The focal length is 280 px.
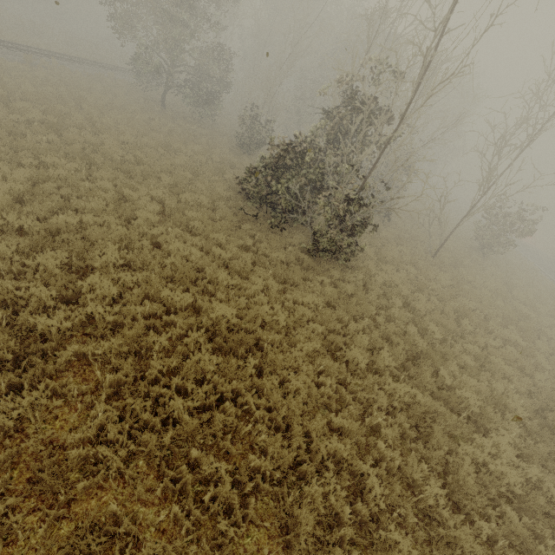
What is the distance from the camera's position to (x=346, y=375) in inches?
264

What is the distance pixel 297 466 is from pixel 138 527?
8.23 feet

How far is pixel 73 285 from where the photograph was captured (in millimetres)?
5883

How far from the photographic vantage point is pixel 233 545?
3.79 metres

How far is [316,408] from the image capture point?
19.1ft

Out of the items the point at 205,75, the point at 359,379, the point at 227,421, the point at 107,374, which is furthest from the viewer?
the point at 205,75

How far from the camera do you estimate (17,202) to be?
773cm

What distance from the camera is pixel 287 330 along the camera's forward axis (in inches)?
290

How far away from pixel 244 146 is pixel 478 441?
2076 cm

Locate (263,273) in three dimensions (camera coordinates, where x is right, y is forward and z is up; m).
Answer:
(-0.46, 8.83, 0.12)

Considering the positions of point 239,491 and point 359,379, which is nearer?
point 239,491

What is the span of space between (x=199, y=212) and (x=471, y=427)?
34.6ft

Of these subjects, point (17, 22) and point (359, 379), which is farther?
point (17, 22)

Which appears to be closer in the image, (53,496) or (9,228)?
(53,496)

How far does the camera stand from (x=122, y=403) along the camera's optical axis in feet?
14.0

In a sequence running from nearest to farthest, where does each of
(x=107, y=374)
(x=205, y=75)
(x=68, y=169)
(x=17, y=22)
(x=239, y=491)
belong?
1. (x=239, y=491)
2. (x=107, y=374)
3. (x=68, y=169)
4. (x=205, y=75)
5. (x=17, y=22)

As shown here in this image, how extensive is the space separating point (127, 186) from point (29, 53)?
2246 centimetres

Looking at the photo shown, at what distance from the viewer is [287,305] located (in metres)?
8.11

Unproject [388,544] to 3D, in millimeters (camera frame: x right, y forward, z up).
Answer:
(1671, 4160, -3998)

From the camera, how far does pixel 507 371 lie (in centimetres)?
941

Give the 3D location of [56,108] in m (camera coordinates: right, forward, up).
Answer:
(-10.51, 13.21, 8.03)
